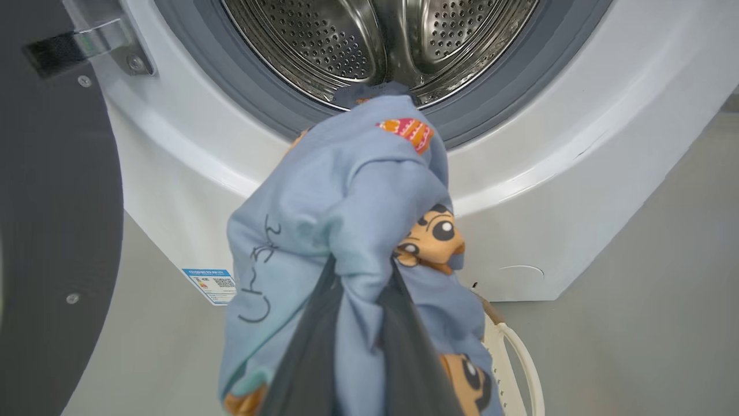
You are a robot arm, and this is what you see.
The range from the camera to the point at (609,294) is 442 mm.
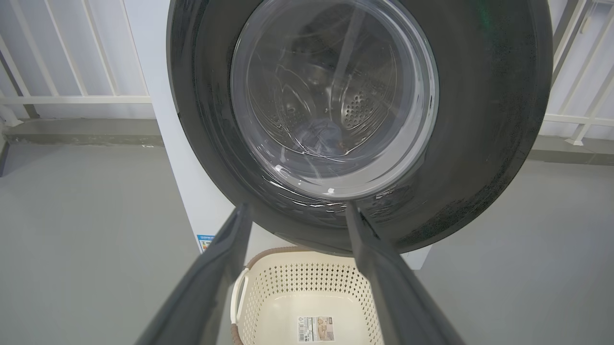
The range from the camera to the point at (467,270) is 594 mm.
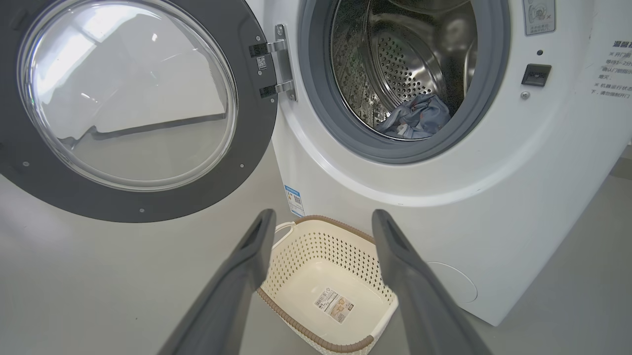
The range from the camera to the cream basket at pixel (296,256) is 575 mm.
